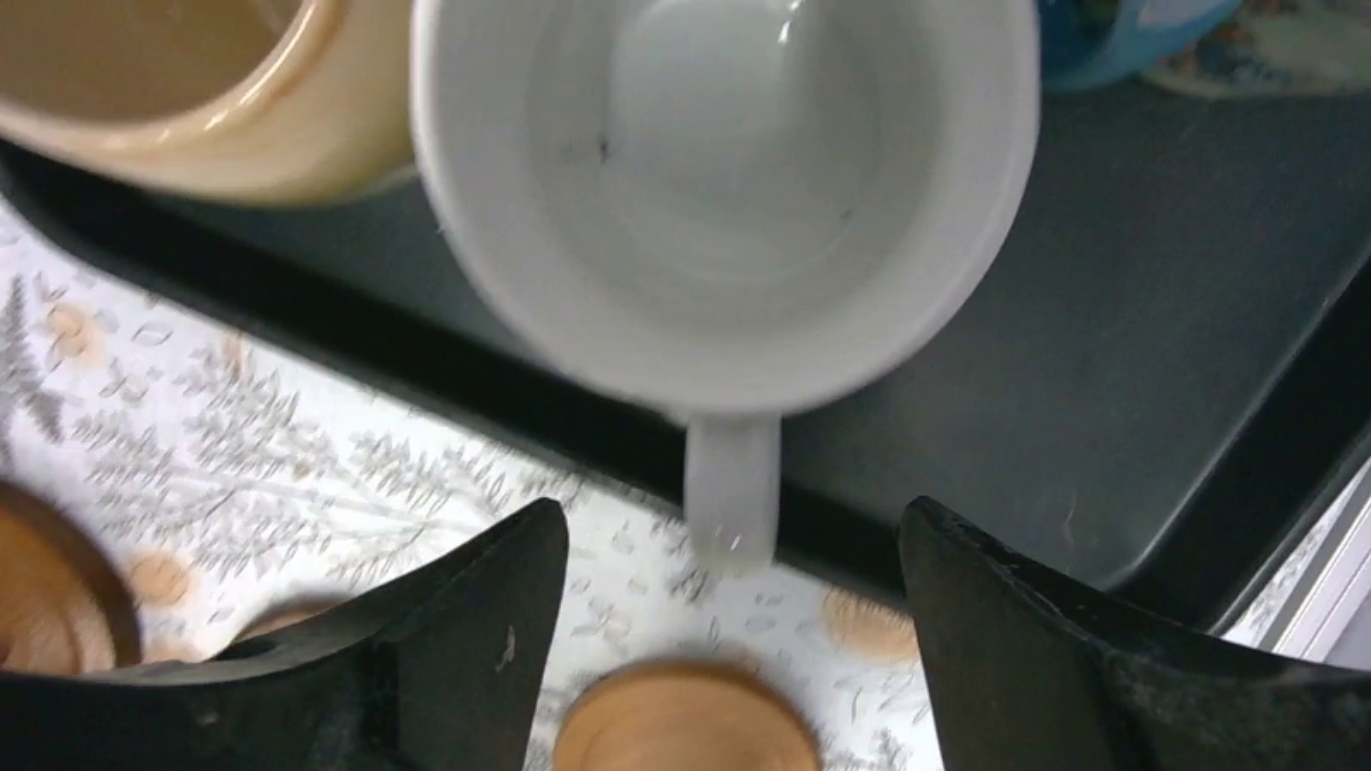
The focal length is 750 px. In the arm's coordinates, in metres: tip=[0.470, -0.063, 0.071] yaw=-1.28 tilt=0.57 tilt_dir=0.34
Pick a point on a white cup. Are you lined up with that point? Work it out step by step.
White cup: pixel (726, 171)
Where the gripper would land: (732, 512)
Gap right in the picture ≈ -0.003 m
Gap up in the picture ≈ 0.066 m
Picture right, in the arm's axes = (cos(yaw), sin(yaw)) = (cos(-1.28), sin(-1.28)) = (0.287, -0.958)
Picture up, in the arm's axes = (-sin(yaw), cos(yaw)) = (0.958, 0.287)
Move = gap right × picture right + gap up × picture up = -0.003 × (0.287, -0.958) + 0.066 × (0.958, 0.287) = (0.062, 0.022) m
New position = tip + move = (0.470, -0.063) + (0.062, 0.022) = (0.532, -0.041) m
Length of the move = √(0.062² + 0.022²) = 0.066 m
Lined up (within 0.02 m)? 0.066 ≥ 0.02, so no
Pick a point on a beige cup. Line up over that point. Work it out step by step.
Beige cup: pixel (276, 129)
Where the gripper would land: (732, 512)
Gap right in the picture ≈ -0.067 m
Gap up in the picture ≈ 0.071 m
Picture right, in the arm's axes = (cos(yaw), sin(yaw)) = (cos(-1.28), sin(-1.28)) = (0.287, -0.958)
Picture up, in the arm's axes = (-sin(yaw), cos(yaw)) = (0.958, 0.287)
Move = gap right × picture right + gap up × picture up = -0.067 × (0.287, -0.958) + 0.071 × (0.958, 0.287) = (0.049, 0.085) m
New position = tip + move = (0.470, -0.063) + (0.049, 0.085) = (0.519, 0.022) m
Length of the move = √(0.049² + 0.085²) = 0.098 m
Already lined up (within 0.02 m)? 0.098 ≥ 0.02, so no
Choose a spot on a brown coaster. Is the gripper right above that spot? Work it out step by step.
Brown coaster: pixel (685, 747)
Where the gripper would land: (732, 512)
Gap right in the picture ≈ -0.018 m
Gap up in the picture ≈ -0.113 m
Picture right, in the arm's axes = (cos(yaw), sin(yaw)) = (cos(-1.28), sin(-1.28)) = (0.287, -0.958)
Picture up, in the arm's axes = (-sin(yaw), cos(yaw)) = (0.958, 0.287)
Move = gap right × picture right + gap up × picture up = -0.018 × (0.287, -0.958) + (-0.113) × (0.958, 0.287) = (-0.113, -0.015) m
New position = tip + move = (0.470, -0.063) + (-0.113, -0.015) = (0.357, -0.078) m
Length of the move = √((-0.113)² + (-0.015)²) = 0.114 m
Lined up (within 0.02 m)? 0.114 ≥ 0.02, so no
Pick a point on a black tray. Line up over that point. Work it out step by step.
Black tray: pixel (1198, 339)
Where the gripper would land: (732, 512)
Gap right in the picture ≈ 0.124 m
Gap up in the picture ≈ 0.022 m
Picture right, in the arm's axes = (cos(yaw), sin(yaw)) = (cos(-1.28), sin(-1.28)) = (0.287, -0.958)
Picture up, in the arm's axes = (-sin(yaw), cos(yaw)) = (0.958, 0.287)
Move = gap right × picture right + gap up × picture up = 0.124 × (0.287, -0.958) + 0.022 × (0.958, 0.287) = (0.057, -0.112) m
New position = tip + move = (0.470, -0.063) + (0.057, -0.112) = (0.527, -0.175) m
Length of the move = √(0.057² + (-0.112)²) = 0.126 m
Already lined up (within 0.02 m)? 0.126 ≥ 0.02, so no
